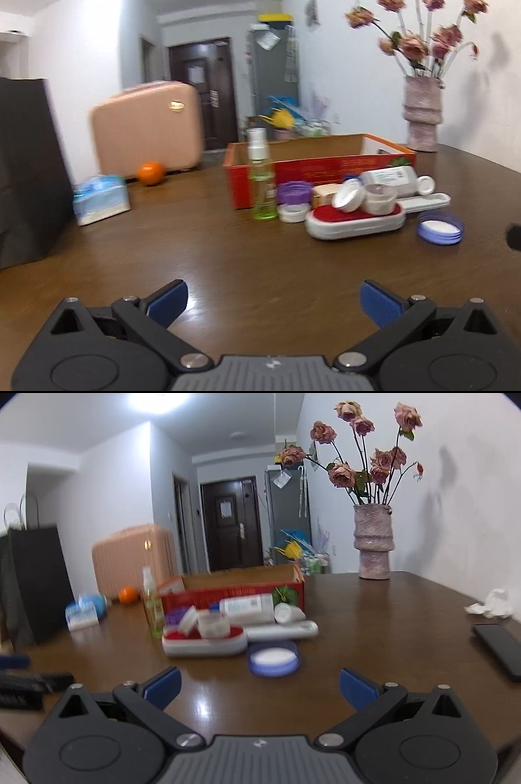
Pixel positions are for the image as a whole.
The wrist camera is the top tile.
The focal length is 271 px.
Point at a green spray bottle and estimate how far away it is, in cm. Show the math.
Location: (264, 183)
Edge pixels: (258, 127), (265, 220)
Span in the image = √((265 - 258)² + (220 - 127)²) = 93 px
True span ≈ 13.0 cm
Depth = focal length · true span / span in the image = 271 · 13.0 / 93 = 37.9 cm
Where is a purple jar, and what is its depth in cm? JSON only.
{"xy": [294, 193], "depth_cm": 39.6}
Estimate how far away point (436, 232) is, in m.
0.289
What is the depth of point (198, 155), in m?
0.676
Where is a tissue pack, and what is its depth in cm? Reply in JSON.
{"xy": [101, 198], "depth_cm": 42.8}
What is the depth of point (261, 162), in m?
0.356
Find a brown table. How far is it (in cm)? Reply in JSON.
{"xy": [222, 249], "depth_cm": 32.4}
